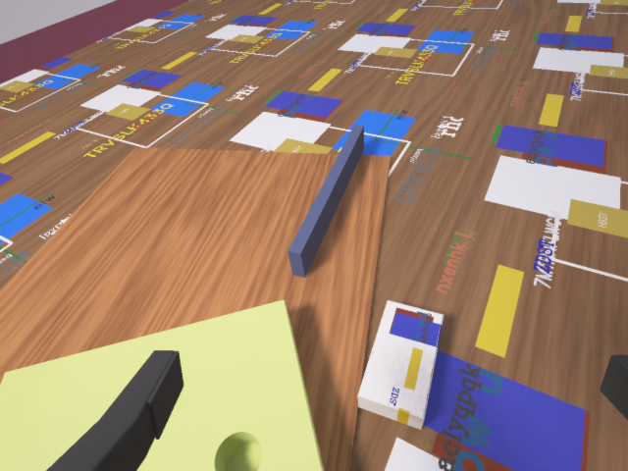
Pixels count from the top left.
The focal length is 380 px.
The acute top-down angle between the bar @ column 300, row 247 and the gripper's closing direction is 71°.
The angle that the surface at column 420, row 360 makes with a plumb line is 90°.
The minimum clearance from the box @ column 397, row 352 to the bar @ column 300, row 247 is 2.2 inches.
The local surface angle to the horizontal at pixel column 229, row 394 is 0°.
